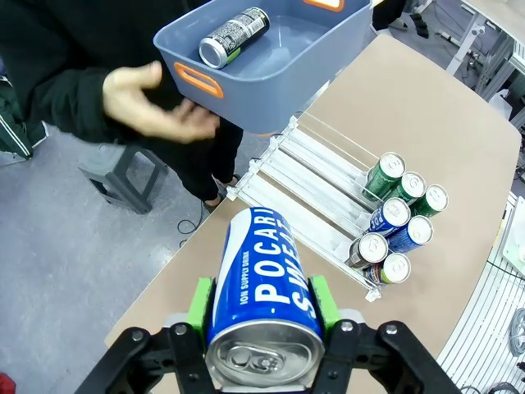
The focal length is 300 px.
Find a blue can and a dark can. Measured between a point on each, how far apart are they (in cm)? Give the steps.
Blue can: at (265, 344), depth: about 11.0 cm
Dark can: at (226, 41), depth: about 36.9 cm
Offset across the image: about 28.2 cm
Depth offset = 36.9 - 11.0 = 25.9 cm
Total distance = sqrt(offset across the image^2 + depth offset^2) = sqrt(28.2^2 + 25.9^2) = 38.3 cm
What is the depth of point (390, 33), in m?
2.062
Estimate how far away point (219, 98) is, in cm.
34.1
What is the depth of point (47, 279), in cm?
141.2
